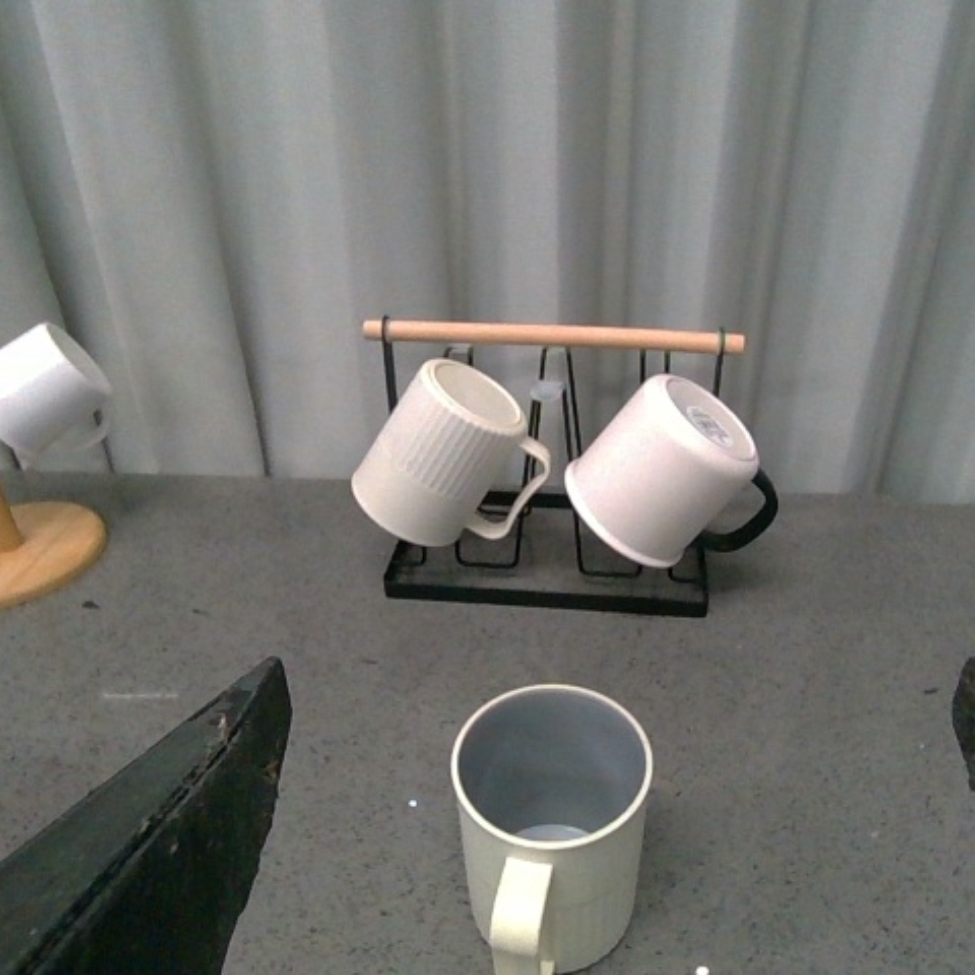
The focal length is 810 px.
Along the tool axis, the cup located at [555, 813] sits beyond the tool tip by 19.6 cm.
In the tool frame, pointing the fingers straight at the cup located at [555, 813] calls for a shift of 0.1 cm to the left and 27.1 cm down.
